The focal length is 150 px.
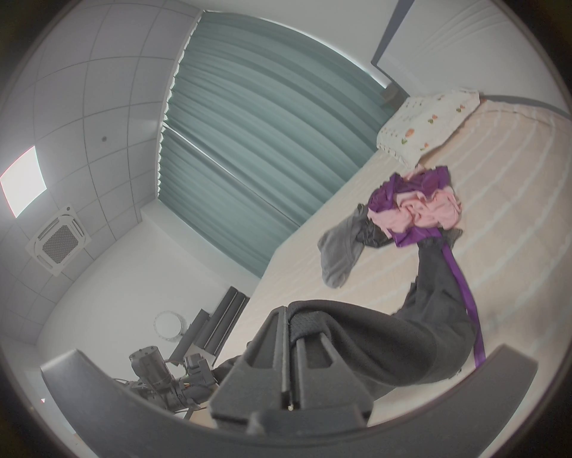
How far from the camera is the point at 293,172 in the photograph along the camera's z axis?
159.9cm

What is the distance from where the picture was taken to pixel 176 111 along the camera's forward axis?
1.48 meters

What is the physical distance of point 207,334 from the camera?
1967 mm

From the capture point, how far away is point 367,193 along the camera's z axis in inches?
28.47

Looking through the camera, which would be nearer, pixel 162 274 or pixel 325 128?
pixel 325 128

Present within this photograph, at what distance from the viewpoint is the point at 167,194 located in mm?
2488

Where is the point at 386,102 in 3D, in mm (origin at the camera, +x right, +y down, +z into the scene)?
(832, -1041, 894)

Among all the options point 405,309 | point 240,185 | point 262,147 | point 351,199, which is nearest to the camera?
point 405,309

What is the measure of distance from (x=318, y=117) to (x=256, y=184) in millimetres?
1008

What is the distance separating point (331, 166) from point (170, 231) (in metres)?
2.94

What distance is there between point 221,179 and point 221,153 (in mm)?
360

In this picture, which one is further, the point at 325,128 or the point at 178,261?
the point at 178,261

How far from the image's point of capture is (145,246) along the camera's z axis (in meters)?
2.35

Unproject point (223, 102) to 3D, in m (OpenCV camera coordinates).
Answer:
(-0.677, -1.386, 1.315)

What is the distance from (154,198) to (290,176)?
294.0 centimetres

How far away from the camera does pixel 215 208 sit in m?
2.28

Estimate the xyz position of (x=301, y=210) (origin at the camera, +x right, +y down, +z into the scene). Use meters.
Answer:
(0.189, -0.223, 1.840)

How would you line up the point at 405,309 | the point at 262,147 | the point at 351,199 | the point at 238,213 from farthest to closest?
the point at 238,213
the point at 262,147
the point at 351,199
the point at 405,309

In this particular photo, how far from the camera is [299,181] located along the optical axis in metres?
1.63

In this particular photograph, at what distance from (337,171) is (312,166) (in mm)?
261

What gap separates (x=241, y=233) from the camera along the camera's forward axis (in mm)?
2409

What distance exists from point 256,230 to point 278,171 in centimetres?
97.8

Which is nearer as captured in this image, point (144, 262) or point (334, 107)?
point (334, 107)
